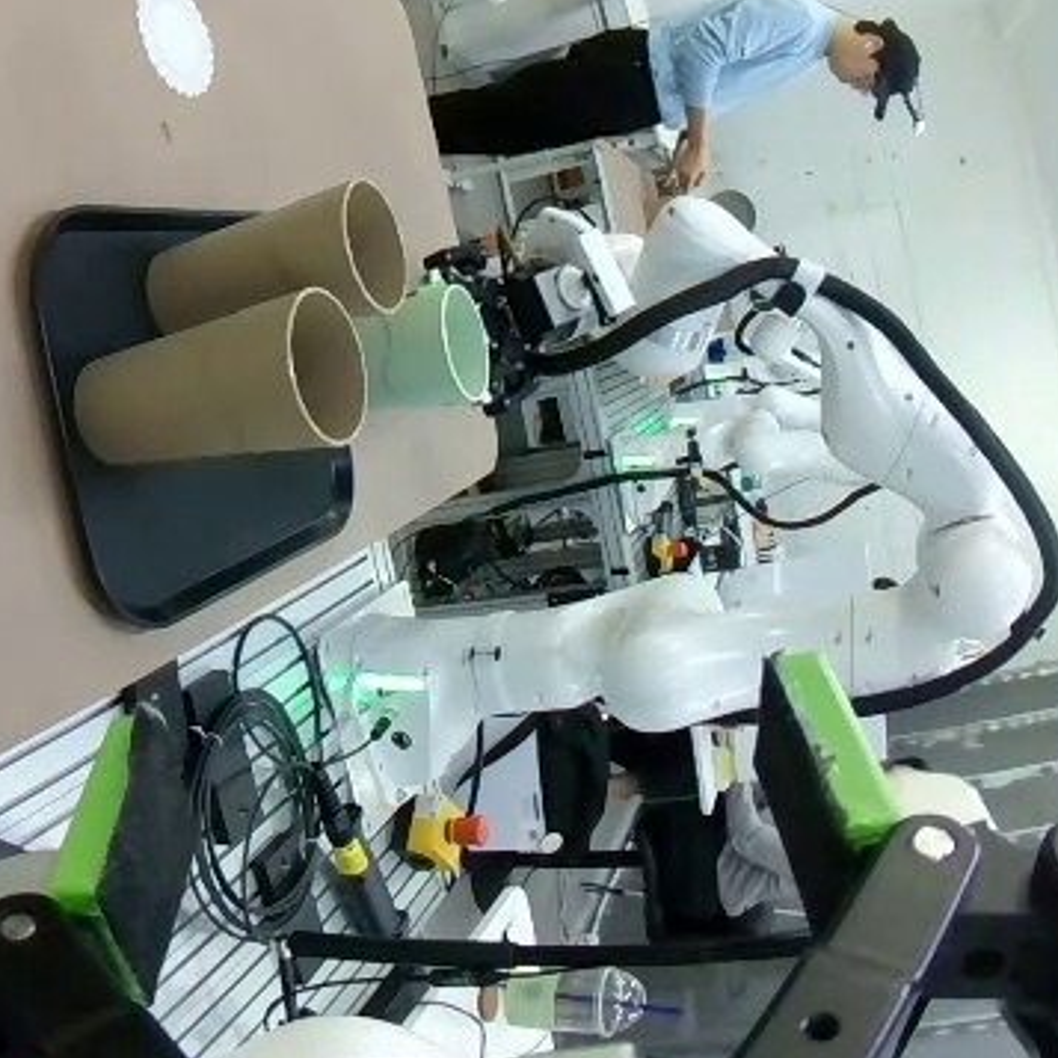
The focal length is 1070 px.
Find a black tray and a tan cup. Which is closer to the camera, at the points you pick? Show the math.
Black tray: at (191, 531), depth ≈ 69.8 cm
Tan cup: at (262, 377), depth ≈ 54.9 cm
Compare the depths: 54.9 < 69.8
Closer: tan cup
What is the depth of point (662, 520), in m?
2.725
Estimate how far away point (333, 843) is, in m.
1.015
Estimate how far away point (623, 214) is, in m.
2.480
